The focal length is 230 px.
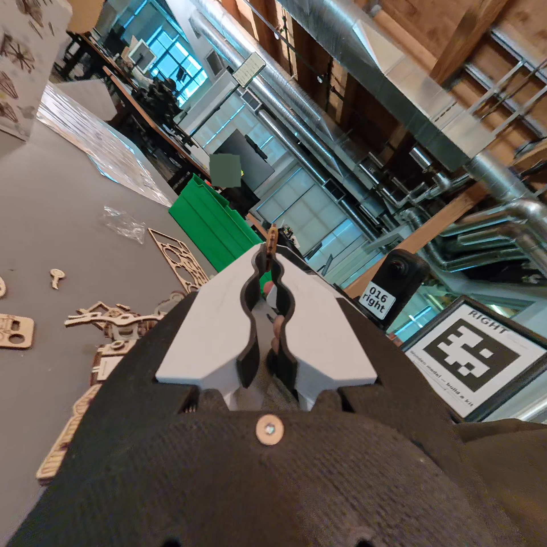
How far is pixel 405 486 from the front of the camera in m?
0.043

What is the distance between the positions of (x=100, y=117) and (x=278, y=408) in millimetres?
2846

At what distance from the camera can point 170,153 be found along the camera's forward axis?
233.3 centimetres

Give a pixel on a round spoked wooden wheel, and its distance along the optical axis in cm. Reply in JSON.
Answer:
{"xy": [271, 240], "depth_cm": 14.3}

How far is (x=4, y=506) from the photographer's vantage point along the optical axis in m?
0.094

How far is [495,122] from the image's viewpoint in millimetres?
2482

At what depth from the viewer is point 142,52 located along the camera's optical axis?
3.219 metres

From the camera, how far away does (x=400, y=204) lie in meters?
4.039

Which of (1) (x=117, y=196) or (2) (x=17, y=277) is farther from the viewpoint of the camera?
(1) (x=117, y=196)

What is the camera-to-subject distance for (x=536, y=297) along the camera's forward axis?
2457mm

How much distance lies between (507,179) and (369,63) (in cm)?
169.3

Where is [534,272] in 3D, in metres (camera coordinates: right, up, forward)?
(2.944, 0.008, 2.593)

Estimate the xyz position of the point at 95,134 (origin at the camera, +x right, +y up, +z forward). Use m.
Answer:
(-0.380, 0.298, 0.490)

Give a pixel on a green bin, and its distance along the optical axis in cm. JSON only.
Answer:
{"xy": [207, 225], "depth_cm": 49.6}

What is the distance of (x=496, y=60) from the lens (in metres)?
2.173

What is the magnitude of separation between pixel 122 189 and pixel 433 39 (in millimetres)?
3730

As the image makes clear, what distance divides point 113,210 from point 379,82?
2.999 metres

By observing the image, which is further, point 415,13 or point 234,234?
point 415,13

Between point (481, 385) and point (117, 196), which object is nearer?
point (117, 196)
